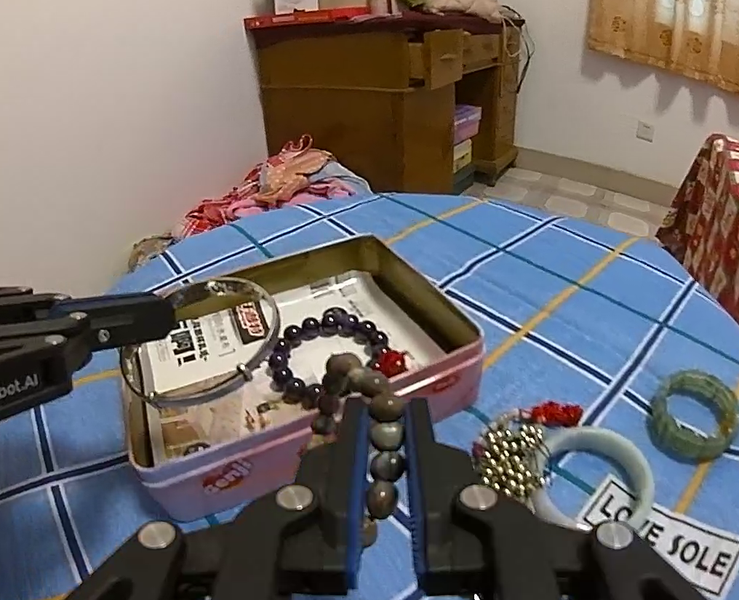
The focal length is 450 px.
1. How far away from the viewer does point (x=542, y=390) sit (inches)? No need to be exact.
10 inches.
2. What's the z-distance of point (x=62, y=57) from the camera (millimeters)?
779 millimeters.
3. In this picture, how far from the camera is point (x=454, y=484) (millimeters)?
81 millimeters.
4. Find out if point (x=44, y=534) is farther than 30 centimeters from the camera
No.
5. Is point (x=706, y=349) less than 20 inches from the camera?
Yes.
